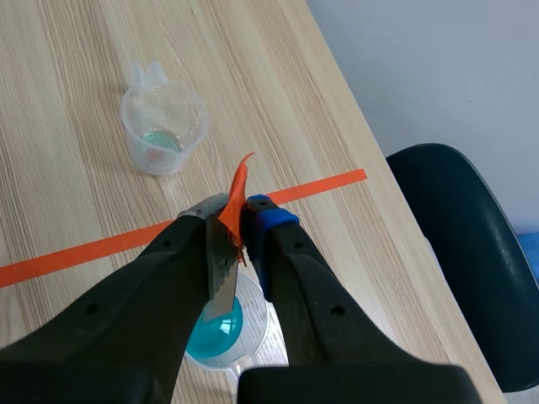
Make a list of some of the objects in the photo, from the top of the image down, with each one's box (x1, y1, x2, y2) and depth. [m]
clear measuring cup: [120, 61, 209, 175]; 0.447 m
dark green chair: [387, 144, 539, 392]; 0.571 m
orange tape strip: [0, 169, 366, 287]; 0.329 m
clear measuring cup: [185, 273, 270, 395]; 0.370 m

